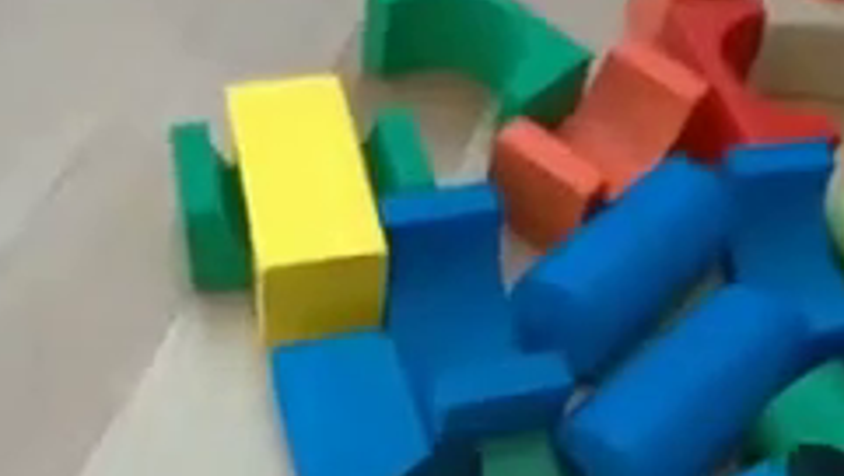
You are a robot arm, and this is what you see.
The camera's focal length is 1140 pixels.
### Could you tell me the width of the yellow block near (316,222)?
Somewhere near 2.9 cm.

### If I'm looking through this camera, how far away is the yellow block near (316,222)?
26.1 cm.

